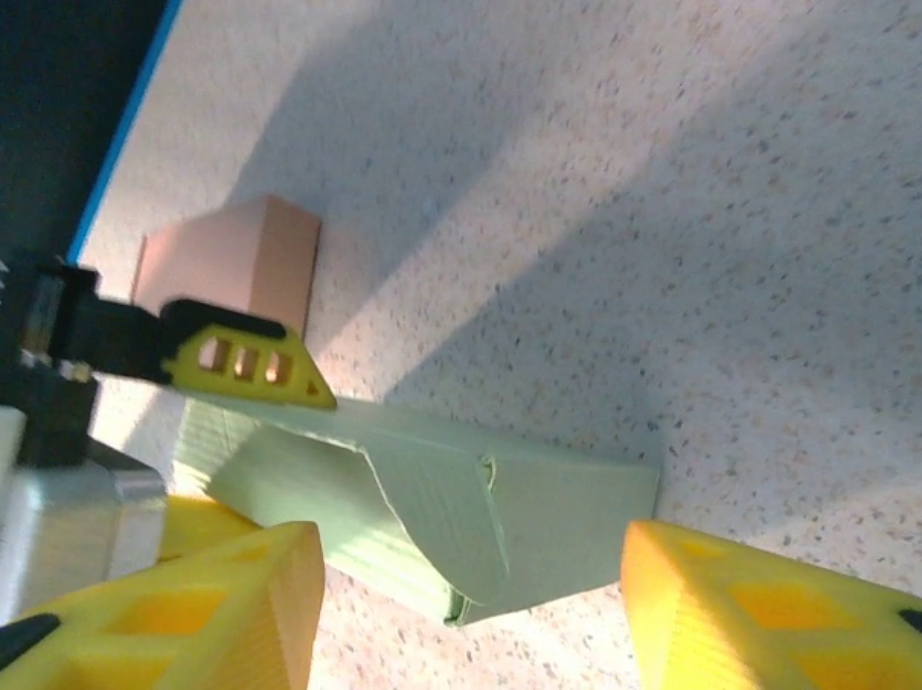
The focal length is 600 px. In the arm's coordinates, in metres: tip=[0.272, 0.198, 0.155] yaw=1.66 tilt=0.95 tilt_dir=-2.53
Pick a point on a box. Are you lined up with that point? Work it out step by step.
Box: at (471, 523)
Spot straight below the gripper: (714, 537)
Error right in the picture ~ -0.025 m
Error up in the picture ~ 0.005 m
Picture right, in the arm's axes = (cos(yaw), sin(yaw)) = (cos(1.66), sin(1.66)) = (-0.089, 0.996)
Picture up, in the arm's axes = (-sin(yaw), cos(yaw)) = (-0.996, -0.089)
Move = error right * picture right + error up * picture up = -0.025 * (-0.089, 0.996) + 0.005 * (-0.996, -0.089) = (-0.003, -0.025) m
Target = tip + move = (0.272, 0.198) + (-0.003, -0.025) = (0.269, 0.173) m
Length of the move = sqrt((-0.003)**2 + (-0.025)**2) = 0.025 m
Lined up (within 0.02 m)? 0.025 >= 0.02, so no
